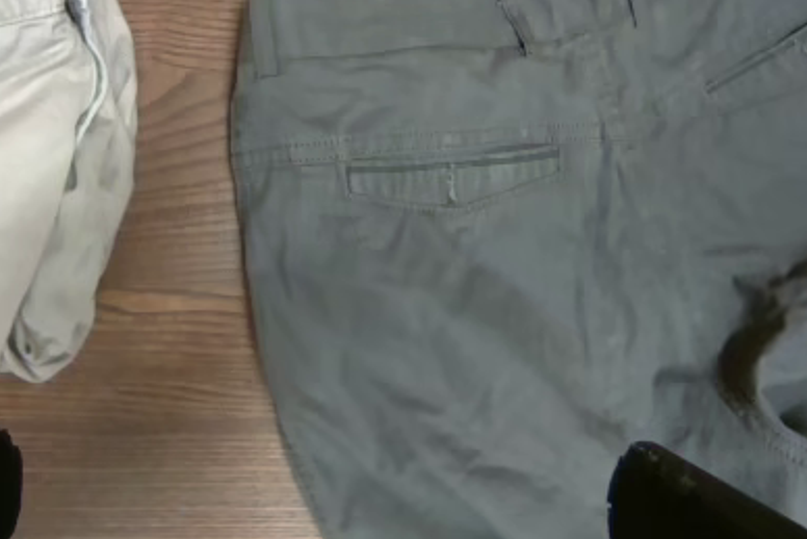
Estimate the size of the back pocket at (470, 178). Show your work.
Physical size: about 12.8 cm
Edges: (347, 192), (558, 169)
Apparent size = sqrt((558 - 347)^2 + (192 - 169)^2) = 212 px
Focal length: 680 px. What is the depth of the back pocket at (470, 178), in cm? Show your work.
Depth = focal length * physical size / apparent size = 680 * 12.8 / 212 = 41.1 cm
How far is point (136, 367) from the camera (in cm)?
37.1
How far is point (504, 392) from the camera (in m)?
0.396
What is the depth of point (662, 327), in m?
0.409
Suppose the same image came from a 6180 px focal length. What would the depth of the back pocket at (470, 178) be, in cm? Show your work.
Depth = focal length * physical size / apparent size = 6180 * 12.8 / 212 = 373.1 cm
